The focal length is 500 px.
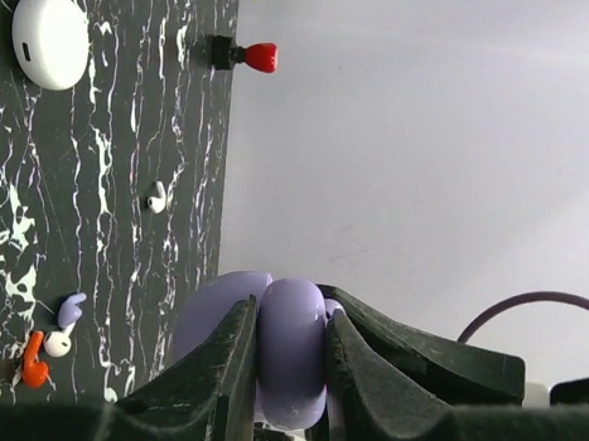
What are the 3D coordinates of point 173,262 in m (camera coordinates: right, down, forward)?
(-0.135, 0.048, 0.553)

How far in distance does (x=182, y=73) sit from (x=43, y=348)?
0.312 m

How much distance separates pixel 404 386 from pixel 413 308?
749 millimetres

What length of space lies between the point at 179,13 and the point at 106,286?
272mm

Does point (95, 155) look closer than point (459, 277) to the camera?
Yes

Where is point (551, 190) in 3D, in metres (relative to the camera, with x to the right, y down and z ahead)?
(0.390, -0.045, 0.745)

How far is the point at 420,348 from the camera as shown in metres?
0.229

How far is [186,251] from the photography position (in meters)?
0.600

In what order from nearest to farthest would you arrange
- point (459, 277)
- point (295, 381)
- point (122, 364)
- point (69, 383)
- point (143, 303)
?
point (295, 381)
point (69, 383)
point (122, 364)
point (143, 303)
point (459, 277)

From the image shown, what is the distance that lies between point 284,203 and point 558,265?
0.440 metres

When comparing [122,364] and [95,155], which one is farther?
[122,364]

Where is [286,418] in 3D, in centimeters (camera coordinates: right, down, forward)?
(-0.2, 5.5, 13.3)

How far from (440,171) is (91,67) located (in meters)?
0.559

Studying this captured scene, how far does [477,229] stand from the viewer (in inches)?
30.24

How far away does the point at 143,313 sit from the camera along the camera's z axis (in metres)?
0.476

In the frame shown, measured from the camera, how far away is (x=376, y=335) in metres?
0.217

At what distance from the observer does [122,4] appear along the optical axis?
365mm

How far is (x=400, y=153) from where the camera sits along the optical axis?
2.496ft

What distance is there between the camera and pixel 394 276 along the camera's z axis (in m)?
0.797

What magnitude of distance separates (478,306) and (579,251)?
17.4 centimetres

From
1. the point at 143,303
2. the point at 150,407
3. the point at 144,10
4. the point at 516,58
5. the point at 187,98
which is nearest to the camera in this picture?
the point at 150,407

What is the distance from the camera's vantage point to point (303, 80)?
75.6cm

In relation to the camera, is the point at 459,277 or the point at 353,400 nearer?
the point at 353,400
